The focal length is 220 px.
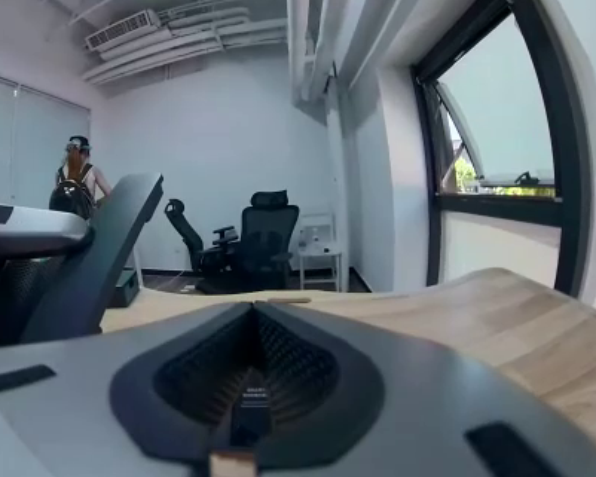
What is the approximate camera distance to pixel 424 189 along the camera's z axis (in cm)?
133.9

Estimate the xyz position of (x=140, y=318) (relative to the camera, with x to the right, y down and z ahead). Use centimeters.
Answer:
(-37.6, 21.7, 47.0)

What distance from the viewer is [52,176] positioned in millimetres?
1470

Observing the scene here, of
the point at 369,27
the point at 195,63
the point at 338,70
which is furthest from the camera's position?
the point at 195,63

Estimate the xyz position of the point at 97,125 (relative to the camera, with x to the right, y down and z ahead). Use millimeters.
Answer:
(-2658, -1431, 1991)

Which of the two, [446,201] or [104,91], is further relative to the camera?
[104,91]

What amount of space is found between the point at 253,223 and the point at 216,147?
109.9 centimetres

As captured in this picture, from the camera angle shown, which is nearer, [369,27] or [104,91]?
[369,27]

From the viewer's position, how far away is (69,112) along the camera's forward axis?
1498 millimetres

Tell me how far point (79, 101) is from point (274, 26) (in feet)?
8.374

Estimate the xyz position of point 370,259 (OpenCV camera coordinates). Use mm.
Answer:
(611, 182, 1925)

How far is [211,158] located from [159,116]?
907 millimetres

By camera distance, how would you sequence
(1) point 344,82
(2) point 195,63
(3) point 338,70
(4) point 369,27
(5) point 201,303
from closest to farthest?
(5) point 201,303
(4) point 369,27
(3) point 338,70
(1) point 344,82
(2) point 195,63

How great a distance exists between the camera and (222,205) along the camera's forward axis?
7.743 feet

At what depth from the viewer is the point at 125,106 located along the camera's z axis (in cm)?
202.6

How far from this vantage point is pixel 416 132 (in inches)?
49.73

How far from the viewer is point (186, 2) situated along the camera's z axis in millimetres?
1406

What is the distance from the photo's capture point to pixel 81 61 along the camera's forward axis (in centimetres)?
140.9

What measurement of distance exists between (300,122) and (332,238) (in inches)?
49.71

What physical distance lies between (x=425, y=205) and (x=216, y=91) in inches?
93.29

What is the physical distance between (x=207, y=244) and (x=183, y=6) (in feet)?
8.778

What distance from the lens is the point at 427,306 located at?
0.521 metres

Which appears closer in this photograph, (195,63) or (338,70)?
(338,70)
